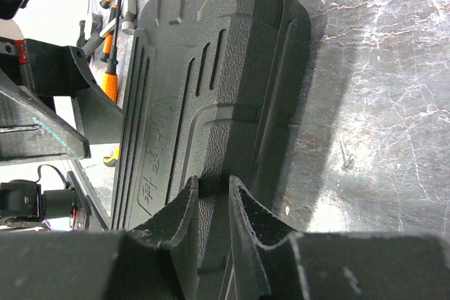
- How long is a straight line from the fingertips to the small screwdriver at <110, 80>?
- About 13.3 in
